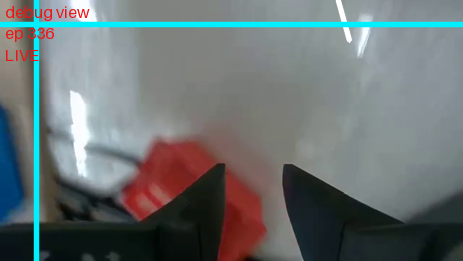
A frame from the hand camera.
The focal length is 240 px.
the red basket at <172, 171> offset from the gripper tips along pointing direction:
179 mm.
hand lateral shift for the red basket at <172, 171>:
Left by 92 mm.
